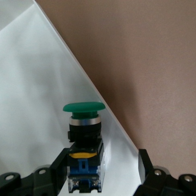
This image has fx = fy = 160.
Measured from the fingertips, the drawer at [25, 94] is 11.2 cm away.
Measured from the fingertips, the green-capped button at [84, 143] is 3.5 cm away.
